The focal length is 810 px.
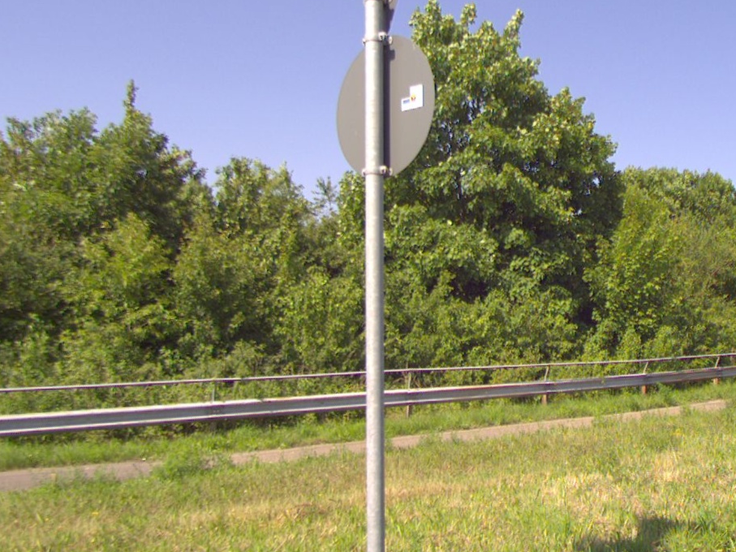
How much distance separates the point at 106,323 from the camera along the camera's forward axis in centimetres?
1719

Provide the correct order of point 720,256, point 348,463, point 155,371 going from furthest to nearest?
point 720,256
point 155,371
point 348,463

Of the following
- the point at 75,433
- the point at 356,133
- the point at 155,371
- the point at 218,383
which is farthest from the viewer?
the point at 218,383

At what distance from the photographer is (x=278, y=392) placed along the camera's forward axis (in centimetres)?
1557

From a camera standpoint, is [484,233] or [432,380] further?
[484,233]

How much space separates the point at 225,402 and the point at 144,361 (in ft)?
9.25

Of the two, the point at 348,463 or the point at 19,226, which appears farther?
the point at 19,226

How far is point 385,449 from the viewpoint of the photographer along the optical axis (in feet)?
37.8

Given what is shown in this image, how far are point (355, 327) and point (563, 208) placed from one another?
10851 millimetres

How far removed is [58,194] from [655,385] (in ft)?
51.5

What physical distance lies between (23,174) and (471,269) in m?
11.2

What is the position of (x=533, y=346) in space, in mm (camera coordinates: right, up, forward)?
(3867, -1570, 18418)

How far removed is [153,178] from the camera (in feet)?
66.1

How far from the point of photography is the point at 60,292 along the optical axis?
52.3ft

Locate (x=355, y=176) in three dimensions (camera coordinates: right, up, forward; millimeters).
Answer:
(-312, 2920, 25306)

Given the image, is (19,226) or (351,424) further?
(19,226)

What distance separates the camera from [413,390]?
52.9ft

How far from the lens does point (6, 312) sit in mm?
16334

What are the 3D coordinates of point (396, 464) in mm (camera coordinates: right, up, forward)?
(383, -2390, 10529)

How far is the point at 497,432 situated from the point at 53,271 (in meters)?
9.91

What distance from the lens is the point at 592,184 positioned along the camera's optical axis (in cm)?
2780

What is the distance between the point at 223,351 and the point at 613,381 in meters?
9.63

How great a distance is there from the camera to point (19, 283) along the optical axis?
1666 centimetres
